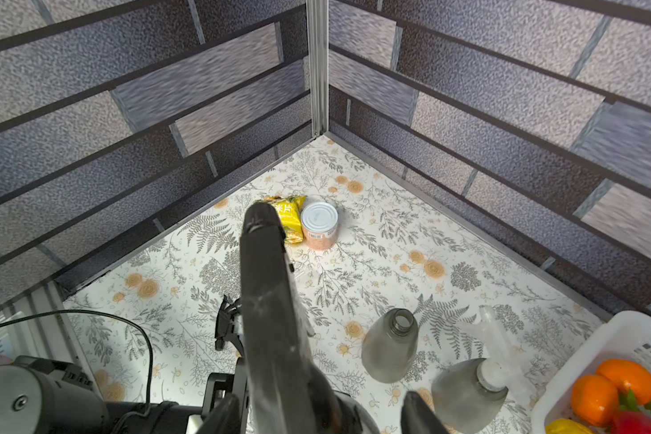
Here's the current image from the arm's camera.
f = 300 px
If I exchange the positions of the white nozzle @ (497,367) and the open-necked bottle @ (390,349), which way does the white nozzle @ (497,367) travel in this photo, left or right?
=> left
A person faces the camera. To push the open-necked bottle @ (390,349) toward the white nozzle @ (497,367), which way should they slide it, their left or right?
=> left
